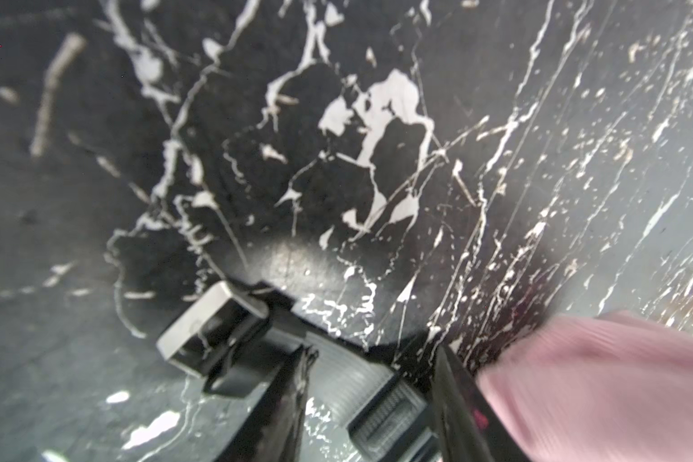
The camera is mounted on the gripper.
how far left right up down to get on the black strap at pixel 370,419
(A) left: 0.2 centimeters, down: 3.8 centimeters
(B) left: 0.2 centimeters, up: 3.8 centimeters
A
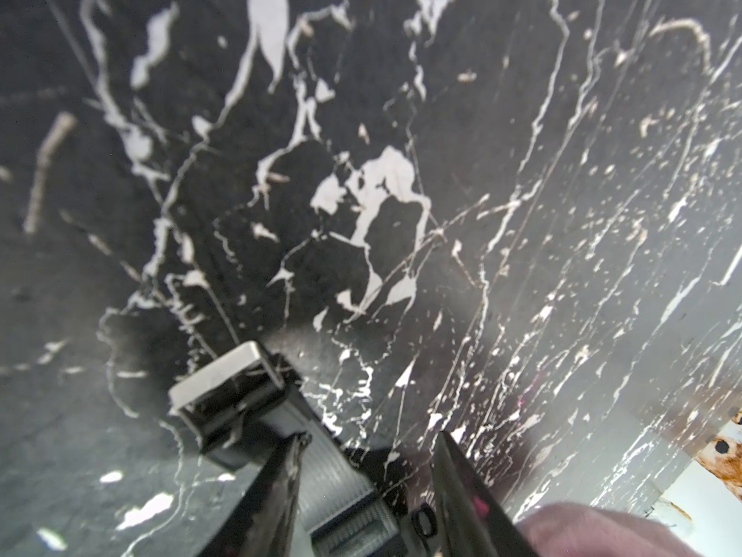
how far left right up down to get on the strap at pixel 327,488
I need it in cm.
Left: 1.4 centimeters, down: 1.7 centimeters.
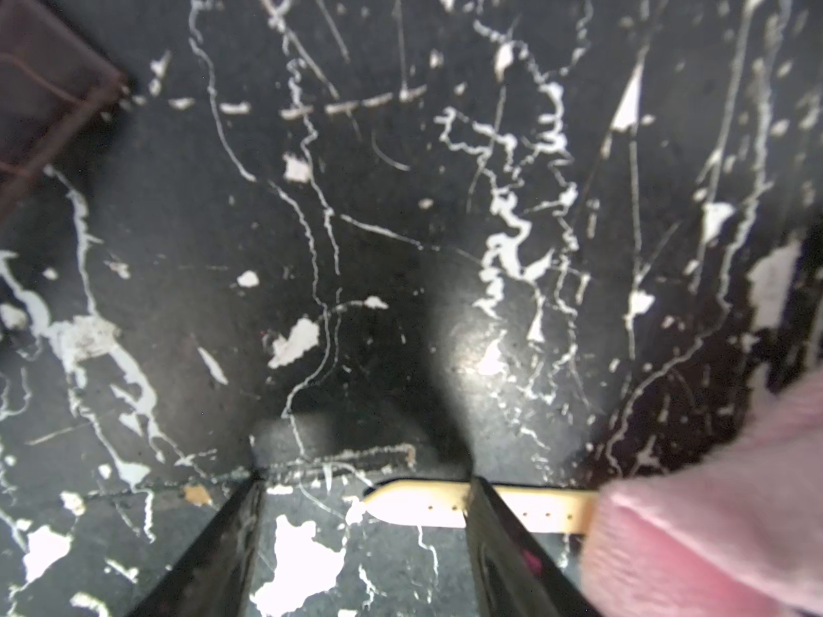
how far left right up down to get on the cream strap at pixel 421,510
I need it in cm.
Right: 1.6 centimeters, down: 1.1 centimeters.
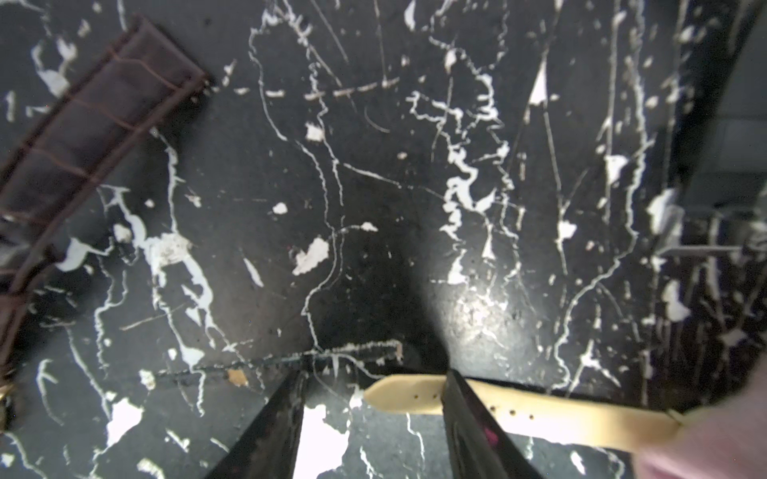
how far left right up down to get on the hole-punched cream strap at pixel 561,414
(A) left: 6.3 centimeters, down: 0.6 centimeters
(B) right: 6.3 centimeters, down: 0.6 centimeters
B
